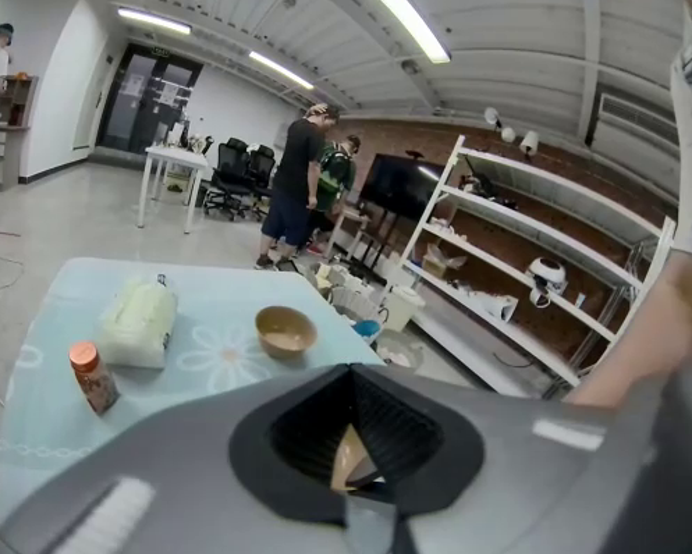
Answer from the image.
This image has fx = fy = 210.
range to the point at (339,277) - 1.842m
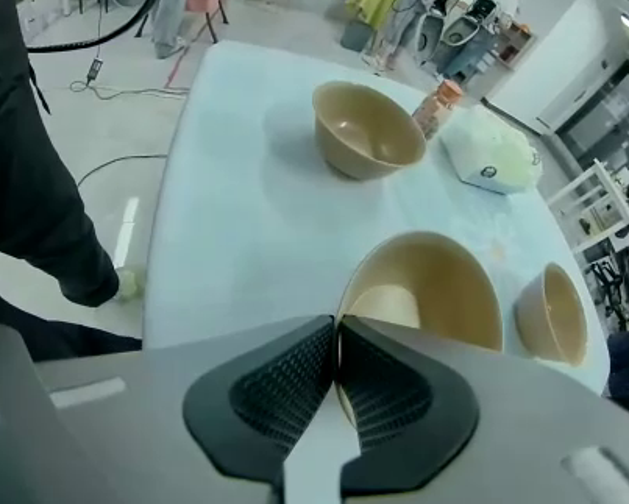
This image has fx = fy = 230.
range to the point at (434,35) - 1.389m
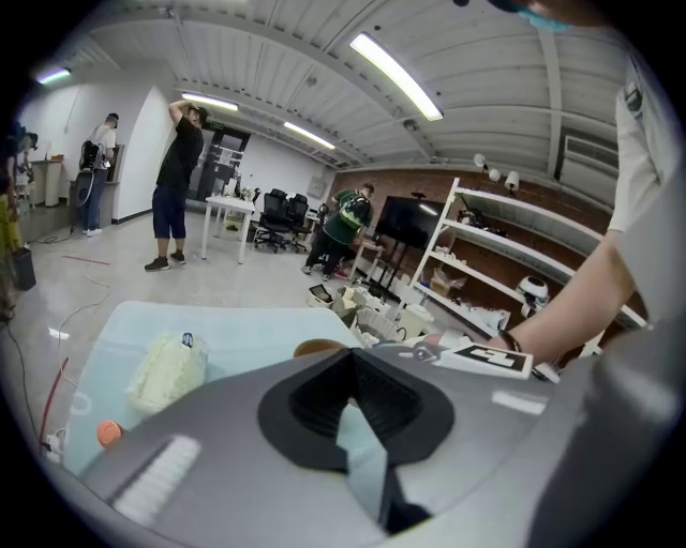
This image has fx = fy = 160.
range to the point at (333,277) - 2.795m
